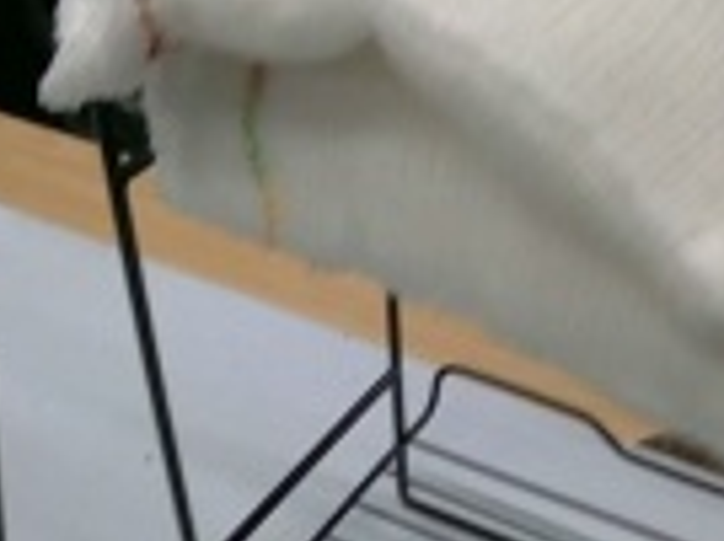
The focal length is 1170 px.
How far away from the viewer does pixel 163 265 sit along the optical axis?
591mm

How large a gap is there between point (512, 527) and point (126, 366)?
7.21 inches

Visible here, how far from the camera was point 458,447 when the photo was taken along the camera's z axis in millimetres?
445

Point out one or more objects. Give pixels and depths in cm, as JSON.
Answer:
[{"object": "towel", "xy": [619, 40], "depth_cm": 14.1}]

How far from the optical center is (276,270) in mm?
581

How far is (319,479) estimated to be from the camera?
0.43 m

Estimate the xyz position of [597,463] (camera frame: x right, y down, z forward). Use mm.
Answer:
(87, 72, 433)

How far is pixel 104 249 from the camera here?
0.57m

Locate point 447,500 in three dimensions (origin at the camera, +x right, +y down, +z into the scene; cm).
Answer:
(3.1, 8.4, 42.2)

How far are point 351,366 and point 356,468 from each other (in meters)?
0.06

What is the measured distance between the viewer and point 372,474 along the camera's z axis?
0.41 m

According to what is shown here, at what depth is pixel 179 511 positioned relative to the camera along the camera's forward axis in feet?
0.98

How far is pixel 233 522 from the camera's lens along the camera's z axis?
1.374 ft
